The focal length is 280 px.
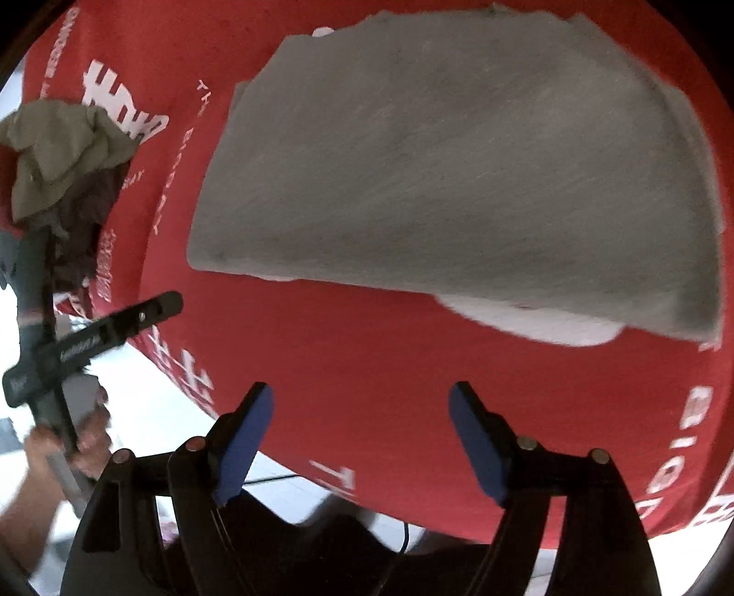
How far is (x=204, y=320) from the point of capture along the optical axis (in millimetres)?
259

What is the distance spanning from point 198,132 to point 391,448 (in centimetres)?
48.2

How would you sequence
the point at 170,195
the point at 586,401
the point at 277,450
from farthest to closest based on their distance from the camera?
the point at 170,195 → the point at 277,450 → the point at 586,401

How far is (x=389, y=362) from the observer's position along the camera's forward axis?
175 millimetres

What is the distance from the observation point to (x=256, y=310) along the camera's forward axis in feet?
0.733

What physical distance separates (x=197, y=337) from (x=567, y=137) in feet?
1.149

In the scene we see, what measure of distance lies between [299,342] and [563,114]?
224mm

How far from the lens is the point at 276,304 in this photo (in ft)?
0.696

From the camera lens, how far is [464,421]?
0.314ft

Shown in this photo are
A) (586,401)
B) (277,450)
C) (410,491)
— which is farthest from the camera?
(277,450)

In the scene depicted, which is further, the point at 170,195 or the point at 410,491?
the point at 170,195

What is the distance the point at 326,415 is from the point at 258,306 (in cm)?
10.4

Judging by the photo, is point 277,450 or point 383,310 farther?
point 277,450

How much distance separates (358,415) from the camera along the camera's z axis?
0.597ft

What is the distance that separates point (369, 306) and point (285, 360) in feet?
0.269

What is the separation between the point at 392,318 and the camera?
176mm

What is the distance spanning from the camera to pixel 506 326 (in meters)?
0.145

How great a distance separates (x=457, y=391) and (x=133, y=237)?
585 mm

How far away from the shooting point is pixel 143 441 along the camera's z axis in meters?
1.225

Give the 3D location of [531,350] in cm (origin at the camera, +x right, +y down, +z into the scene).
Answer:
(9.3, 2.8, 13.8)

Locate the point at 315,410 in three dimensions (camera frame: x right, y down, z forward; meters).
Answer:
(-0.038, 0.083, 0.197)

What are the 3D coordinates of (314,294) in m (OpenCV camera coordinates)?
(-0.037, -0.003, 0.196)

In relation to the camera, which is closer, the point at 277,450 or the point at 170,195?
the point at 277,450
